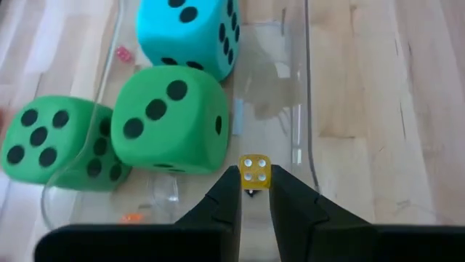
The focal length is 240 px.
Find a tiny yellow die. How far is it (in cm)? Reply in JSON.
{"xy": [255, 172], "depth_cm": 10.5}
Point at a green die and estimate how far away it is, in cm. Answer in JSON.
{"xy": [168, 119], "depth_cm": 17.0}
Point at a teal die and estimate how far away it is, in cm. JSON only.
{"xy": [190, 33], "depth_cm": 19.3}
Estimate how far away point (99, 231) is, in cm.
3.4
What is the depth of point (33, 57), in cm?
33.6
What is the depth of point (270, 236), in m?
0.213
